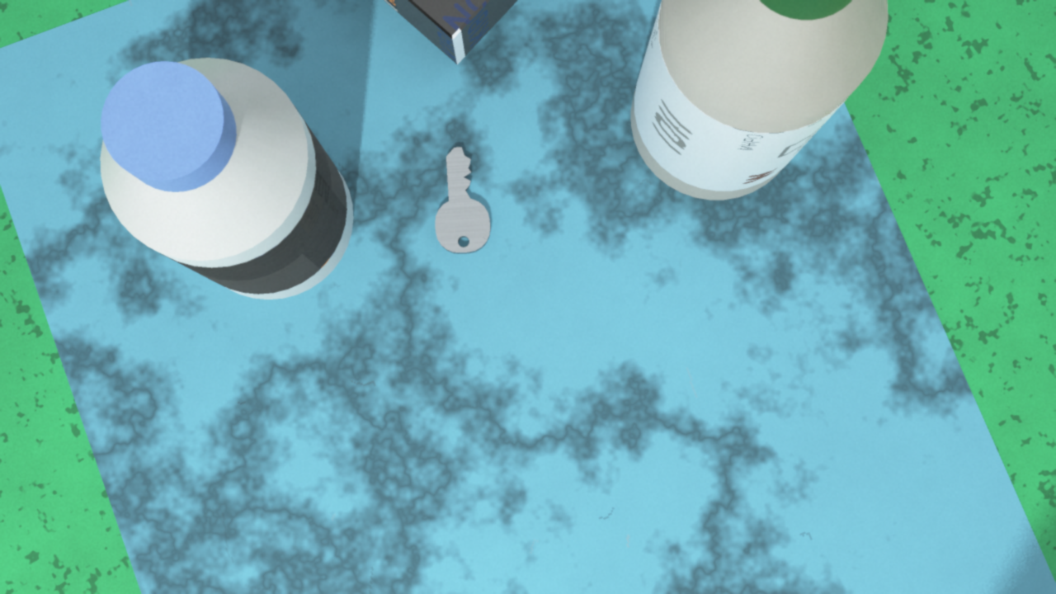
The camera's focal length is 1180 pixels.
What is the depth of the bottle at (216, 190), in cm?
32.6
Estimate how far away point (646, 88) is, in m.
0.365
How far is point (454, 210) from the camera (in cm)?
40.8
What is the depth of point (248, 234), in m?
0.320
